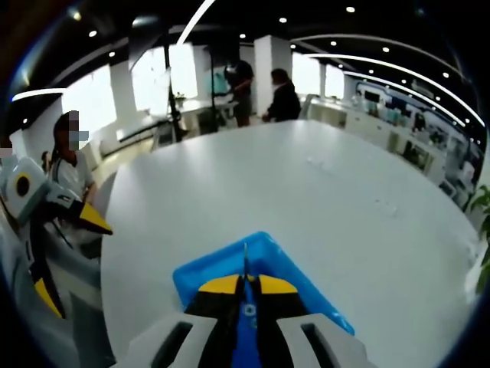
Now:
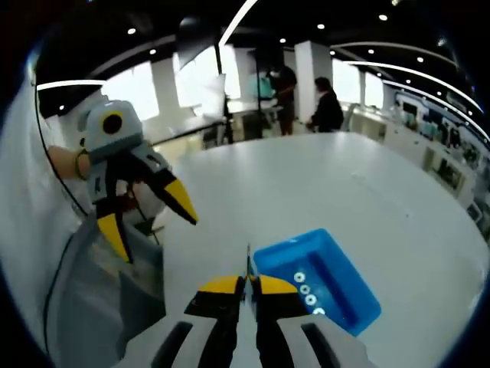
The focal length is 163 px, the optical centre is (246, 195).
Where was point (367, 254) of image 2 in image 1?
[336, 254]
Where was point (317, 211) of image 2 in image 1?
[268, 209]
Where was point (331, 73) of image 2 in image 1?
[290, 66]
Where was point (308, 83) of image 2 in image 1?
[266, 77]
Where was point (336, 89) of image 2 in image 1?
[295, 81]
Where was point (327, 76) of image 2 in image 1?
[285, 68]
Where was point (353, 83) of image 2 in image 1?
[313, 75]
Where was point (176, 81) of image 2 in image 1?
[133, 83]
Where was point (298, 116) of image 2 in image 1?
[256, 110]
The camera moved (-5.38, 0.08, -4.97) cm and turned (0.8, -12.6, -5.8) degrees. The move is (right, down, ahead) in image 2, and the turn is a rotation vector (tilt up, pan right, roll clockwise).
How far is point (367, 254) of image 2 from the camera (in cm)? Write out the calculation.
Match in image 1: (336, 254)
Lens distortion: too large to triangulate
Estimated depth ~ 23.3 cm
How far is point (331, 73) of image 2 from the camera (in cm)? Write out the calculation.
Match in image 1: (290, 66)
Lens distortion: too large to triangulate
Estimated depth ~ 261.2 cm
